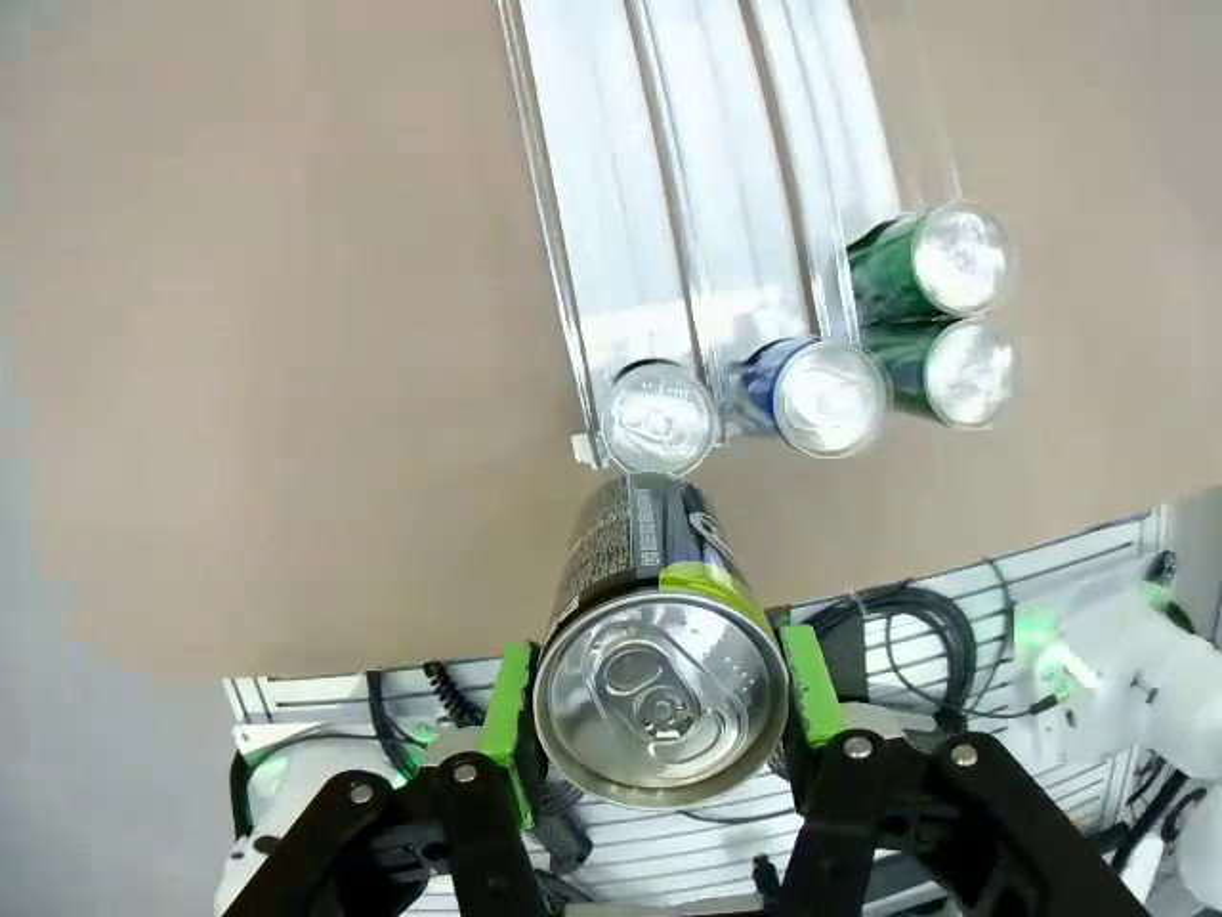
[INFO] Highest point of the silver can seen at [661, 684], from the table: 319 mm
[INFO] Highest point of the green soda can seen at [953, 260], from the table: 144 mm
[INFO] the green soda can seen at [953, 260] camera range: 274 mm
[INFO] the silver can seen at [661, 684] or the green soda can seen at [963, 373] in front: The silver can
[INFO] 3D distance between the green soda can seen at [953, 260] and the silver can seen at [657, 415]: 153 mm
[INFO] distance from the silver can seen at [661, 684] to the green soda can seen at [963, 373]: 236 mm
